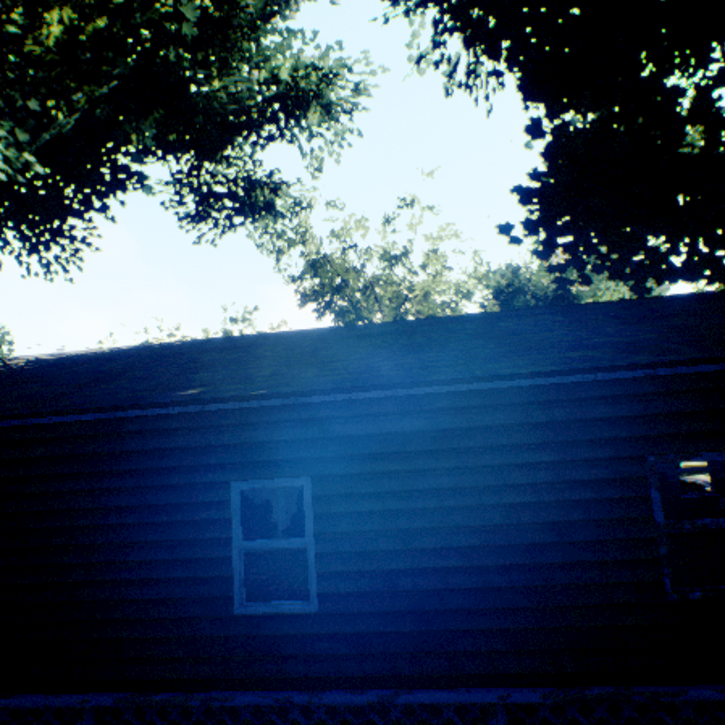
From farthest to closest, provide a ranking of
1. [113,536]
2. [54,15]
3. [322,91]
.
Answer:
1. [322,91]
2. [54,15]
3. [113,536]

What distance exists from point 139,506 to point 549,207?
31.6 feet

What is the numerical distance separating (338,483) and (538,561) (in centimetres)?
251

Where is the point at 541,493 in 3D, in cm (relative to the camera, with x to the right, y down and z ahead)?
(211, 156, 619)

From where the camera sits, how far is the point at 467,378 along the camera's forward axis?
5.18 meters

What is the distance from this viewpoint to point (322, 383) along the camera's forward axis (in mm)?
5545

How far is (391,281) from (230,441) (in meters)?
25.0

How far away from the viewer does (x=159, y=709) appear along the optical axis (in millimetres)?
6204

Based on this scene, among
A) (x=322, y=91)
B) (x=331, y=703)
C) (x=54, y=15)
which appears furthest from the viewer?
(x=322, y=91)

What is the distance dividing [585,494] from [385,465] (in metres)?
2.36

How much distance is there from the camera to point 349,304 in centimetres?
3330

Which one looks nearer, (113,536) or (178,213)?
(113,536)

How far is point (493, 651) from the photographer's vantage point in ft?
19.5

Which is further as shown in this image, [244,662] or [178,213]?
[178,213]

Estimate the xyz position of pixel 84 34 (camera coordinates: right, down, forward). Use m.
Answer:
(-5.49, -6.45, 10.10)

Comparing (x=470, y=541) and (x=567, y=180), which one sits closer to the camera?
(x=470, y=541)

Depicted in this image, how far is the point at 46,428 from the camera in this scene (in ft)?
22.5

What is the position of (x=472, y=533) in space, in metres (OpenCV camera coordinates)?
(1.30, 2.04, 6.17)

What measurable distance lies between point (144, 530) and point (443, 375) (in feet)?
14.2

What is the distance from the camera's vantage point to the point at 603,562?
6.01 metres

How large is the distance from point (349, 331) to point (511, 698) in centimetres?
689

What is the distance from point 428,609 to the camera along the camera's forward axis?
607cm

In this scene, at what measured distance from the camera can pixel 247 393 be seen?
5.41 m
